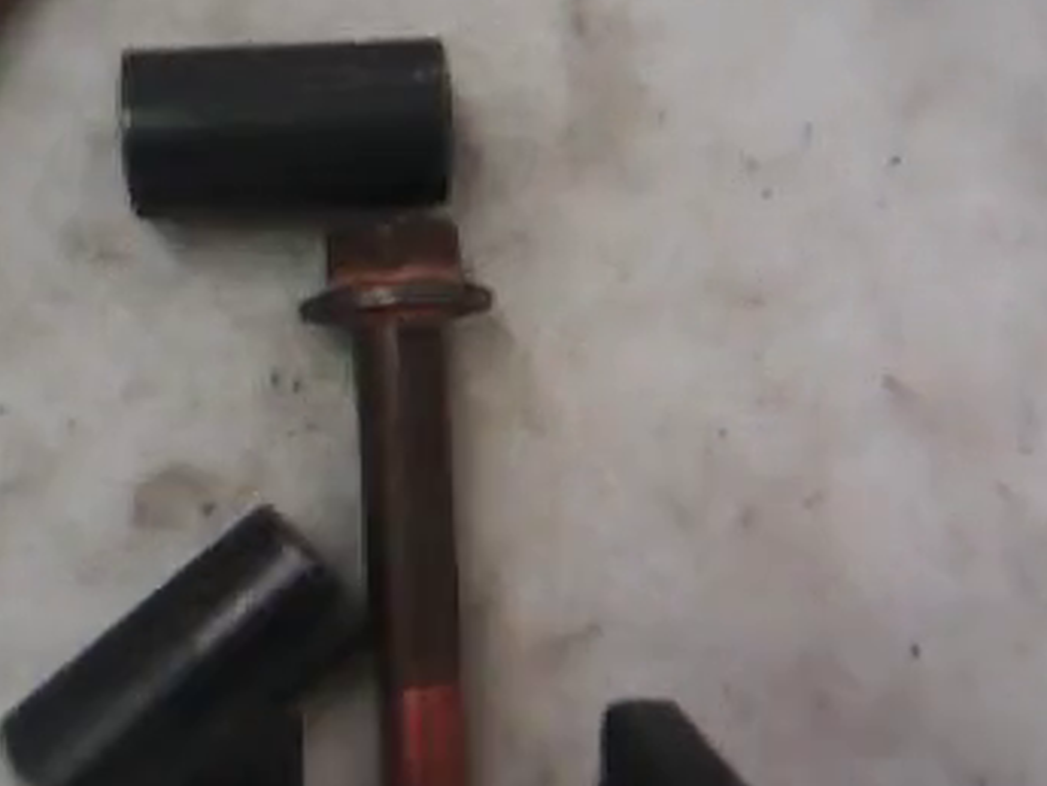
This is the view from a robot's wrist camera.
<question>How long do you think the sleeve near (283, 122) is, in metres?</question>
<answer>0.033 m</answer>
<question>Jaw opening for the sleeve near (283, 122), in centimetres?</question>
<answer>1.7 cm</answer>
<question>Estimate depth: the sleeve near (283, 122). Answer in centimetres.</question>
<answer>15.2 cm</answer>
